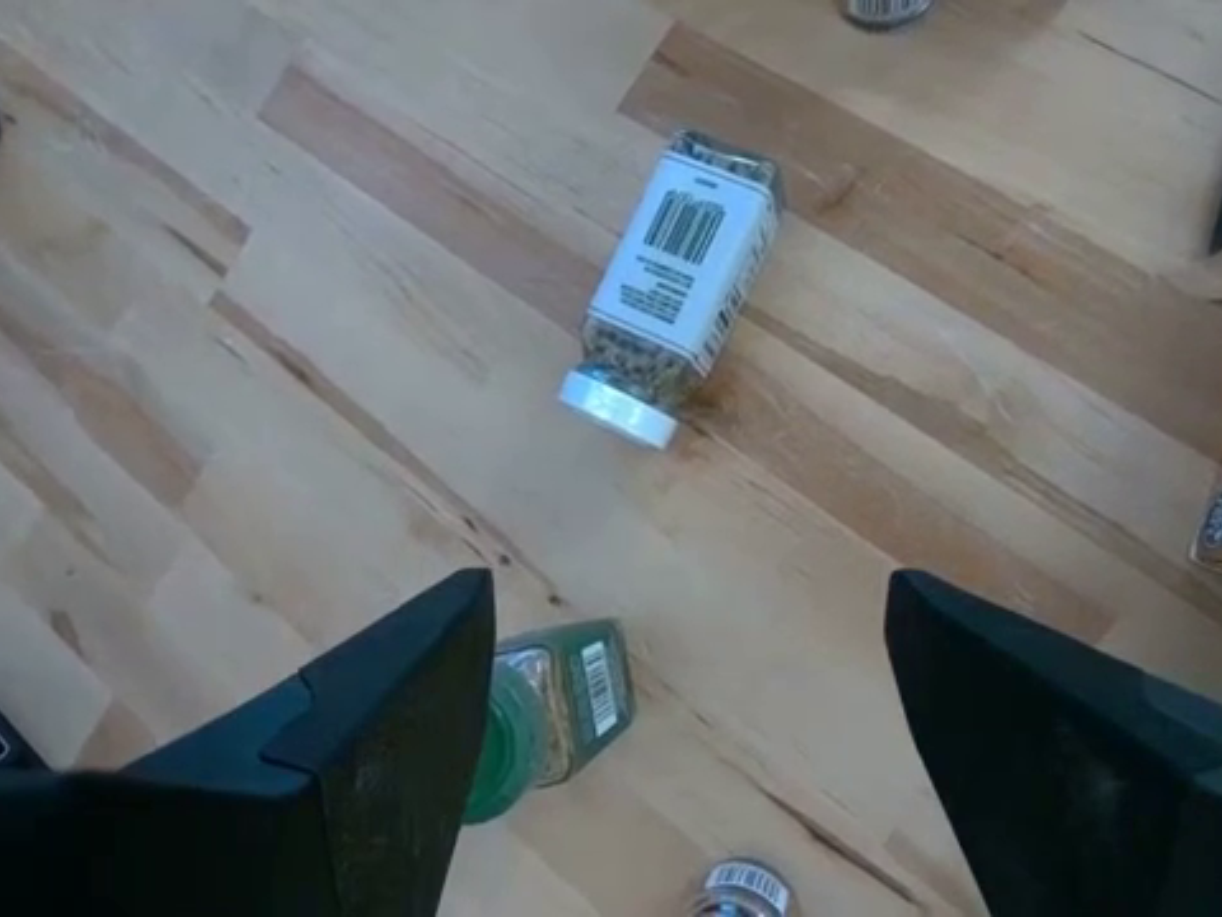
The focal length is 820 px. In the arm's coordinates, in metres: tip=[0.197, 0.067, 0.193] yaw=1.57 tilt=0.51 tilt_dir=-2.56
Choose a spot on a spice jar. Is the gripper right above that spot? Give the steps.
Spice jar: at (701, 227)
Spot straight below the gripper: (811, 544)
Gap right in the image ≈ -0.033 m
Gap up in the image ≈ 0.110 m
Image right, in the arm's axes = (cos(yaw), sin(yaw)) = (cos(1.57), sin(1.57)) = (0.001, 1.000)
Image up, in the arm's axes = (-sin(yaw), cos(yaw)) = (-1.000, 0.001)
Move = gap right × image right + gap up × image up = -0.033 × (0.001, 1.000) + 0.110 × (-1.000, 0.001) = (-0.110, -0.033) m
New position = tip + move = (0.197, 0.067) + (-0.110, -0.033) = (0.087, 0.034) m
Length of the move = √((-0.110)² + (-0.033)²) = 0.115 m
Lined up (within 0.02 m)? 0.115 ≥ 0.02, so no
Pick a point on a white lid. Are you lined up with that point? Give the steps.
White lid: at (630, 416)
Spot straight below the gripper: (811, 544)
Gap right in the image ≈ -0.058 m
Gap up in the image ≈ 0.045 m
Image right, in the arm's axes = (cos(yaw), sin(yaw)) = (cos(1.57), sin(1.57)) = (0.001, 1.000)
Image up, in the arm's axes = (-sin(yaw), cos(yaw)) = (-1.000, 0.001)
Move = gap right × image right + gap up × image up = -0.058 × (0.001, 1.000) + 0.045 × (-1.000, 0.001) = (-0.045, -0.058) m
New position = tip + move = (0.197, 0.067) + (-0.045, -0.058) = (0.152, 0.009) m
Length of the move = √((-0.045)² + (-0.058)²) = 0.073 m
Lined up (within 0.02 m)? 0.073 ≥ 0.02, so no
